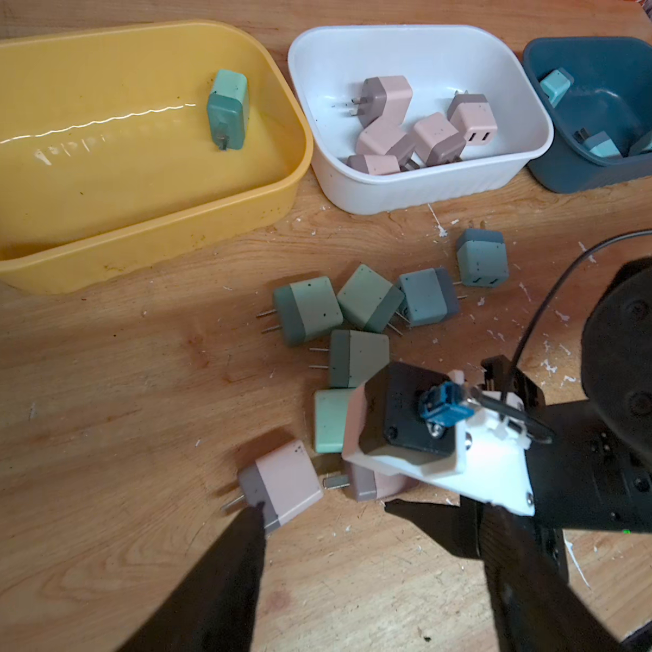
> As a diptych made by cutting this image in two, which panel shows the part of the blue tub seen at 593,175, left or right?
right
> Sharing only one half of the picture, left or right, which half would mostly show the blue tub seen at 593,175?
right
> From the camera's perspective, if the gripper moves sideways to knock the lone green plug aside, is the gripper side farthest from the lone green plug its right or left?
right
